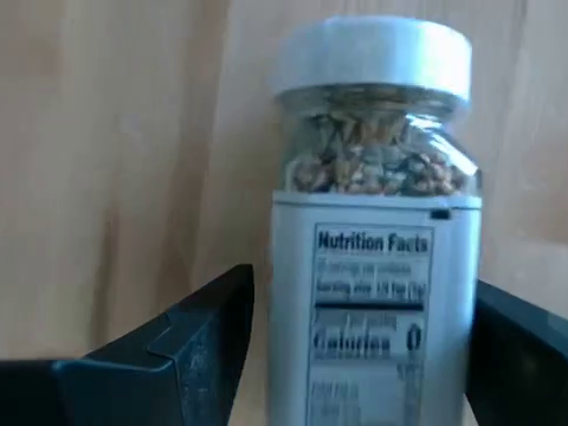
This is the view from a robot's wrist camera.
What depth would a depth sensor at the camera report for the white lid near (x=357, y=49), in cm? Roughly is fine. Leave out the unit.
7
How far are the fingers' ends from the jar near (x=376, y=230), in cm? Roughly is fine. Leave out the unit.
4
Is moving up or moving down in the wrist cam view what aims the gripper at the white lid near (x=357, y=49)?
up
